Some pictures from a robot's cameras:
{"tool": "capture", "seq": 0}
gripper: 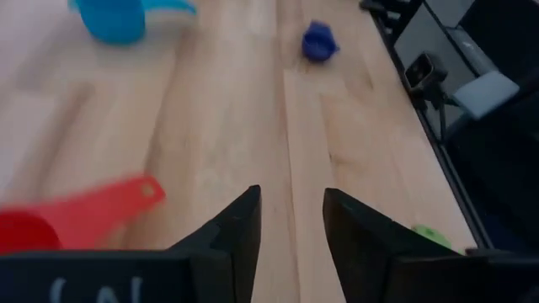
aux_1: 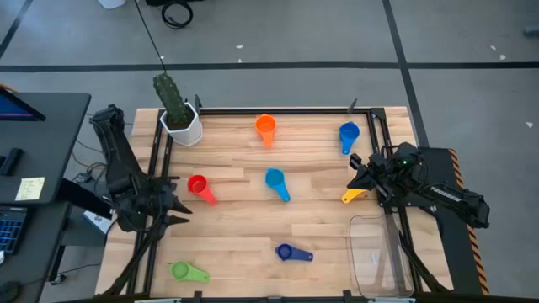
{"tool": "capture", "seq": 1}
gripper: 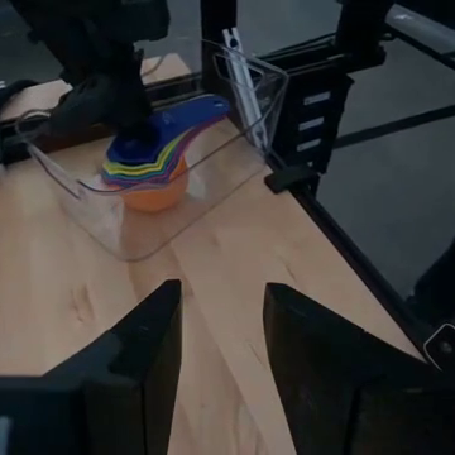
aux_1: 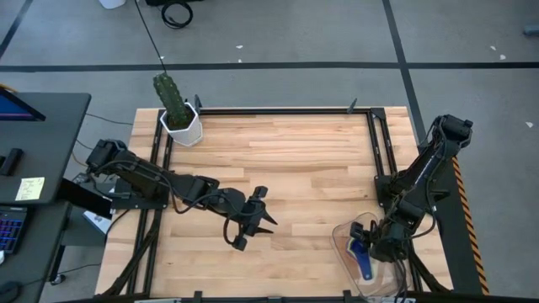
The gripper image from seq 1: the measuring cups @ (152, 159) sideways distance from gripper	Left: 5 cm
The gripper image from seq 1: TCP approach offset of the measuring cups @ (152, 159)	31 cm
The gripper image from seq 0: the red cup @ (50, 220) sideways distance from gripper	Left: 14 cm
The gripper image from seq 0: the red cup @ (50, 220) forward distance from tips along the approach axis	4 cm
